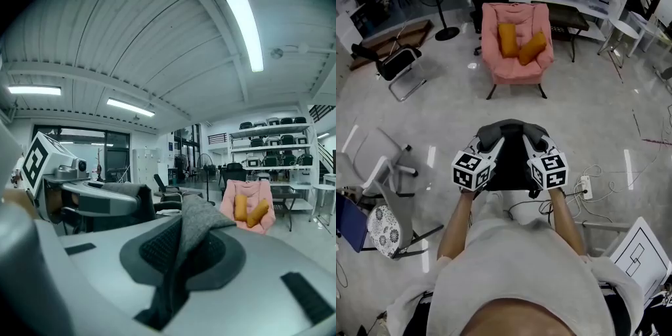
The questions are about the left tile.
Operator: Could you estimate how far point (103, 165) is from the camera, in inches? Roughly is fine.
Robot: Approximately 140in.
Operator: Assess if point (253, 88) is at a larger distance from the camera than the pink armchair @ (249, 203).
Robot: Yes.
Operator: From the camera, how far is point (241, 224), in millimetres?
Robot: Approximately 903mm.
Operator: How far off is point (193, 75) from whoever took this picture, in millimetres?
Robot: Approximately 1473mm.
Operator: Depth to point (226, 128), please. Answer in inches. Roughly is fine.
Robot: Approximately 184in.
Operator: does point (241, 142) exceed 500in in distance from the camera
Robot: No.
